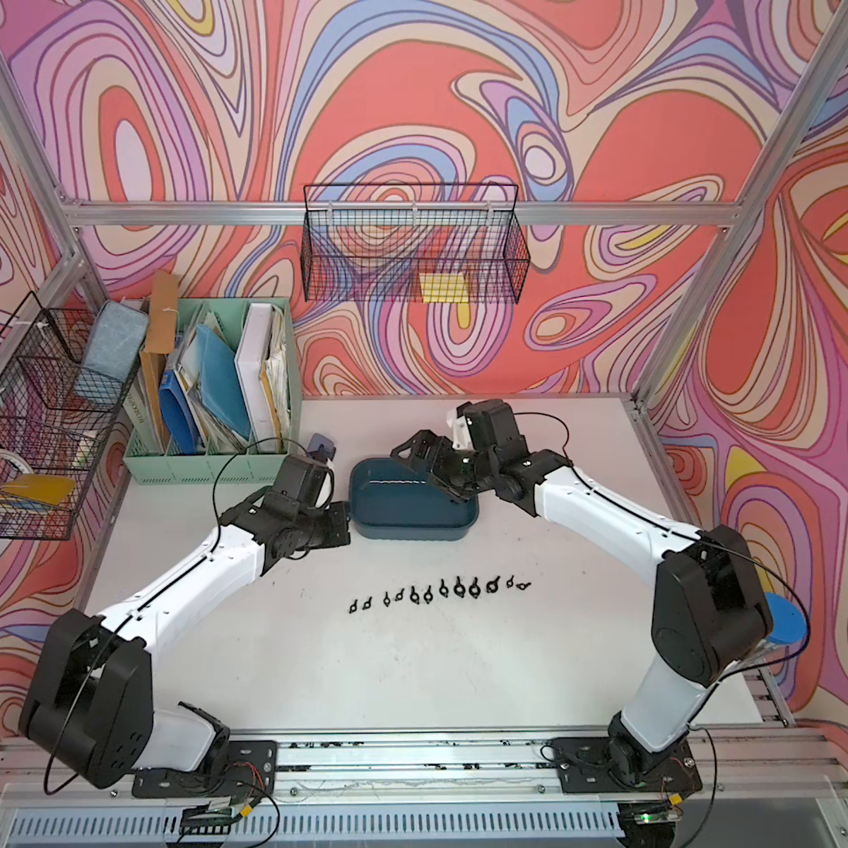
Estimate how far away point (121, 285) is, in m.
1.027
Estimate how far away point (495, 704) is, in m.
0.820
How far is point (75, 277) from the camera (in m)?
0.934
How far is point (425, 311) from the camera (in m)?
1.099
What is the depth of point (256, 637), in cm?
88.3
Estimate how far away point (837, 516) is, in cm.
73.9
